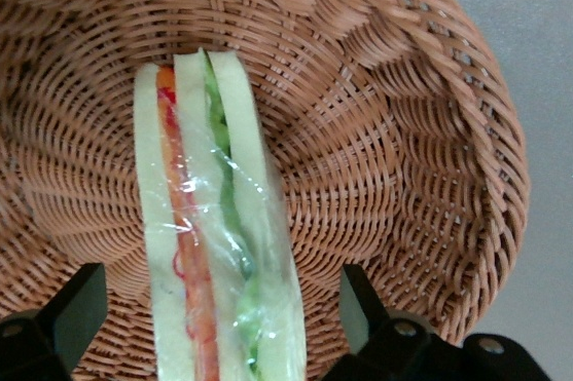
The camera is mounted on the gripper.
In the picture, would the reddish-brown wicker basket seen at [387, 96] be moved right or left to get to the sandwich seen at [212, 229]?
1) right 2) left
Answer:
2
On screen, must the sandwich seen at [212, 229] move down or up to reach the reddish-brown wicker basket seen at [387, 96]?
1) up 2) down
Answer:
1
